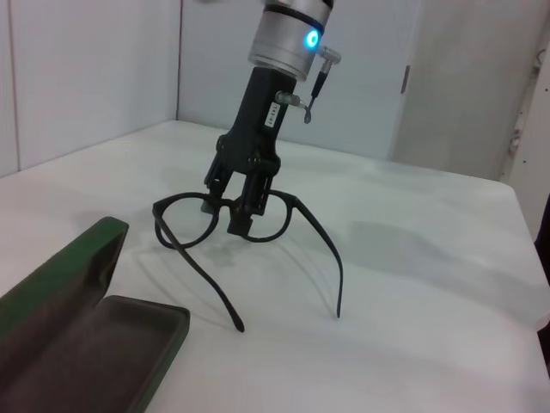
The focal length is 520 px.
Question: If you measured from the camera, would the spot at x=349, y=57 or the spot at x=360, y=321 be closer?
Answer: the spot at x=360, y=321

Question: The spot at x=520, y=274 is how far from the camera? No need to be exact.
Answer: 527 millimetres

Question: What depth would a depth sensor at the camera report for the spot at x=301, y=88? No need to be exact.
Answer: 886 millimetres

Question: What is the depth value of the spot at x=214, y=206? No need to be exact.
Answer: 488 millimetres

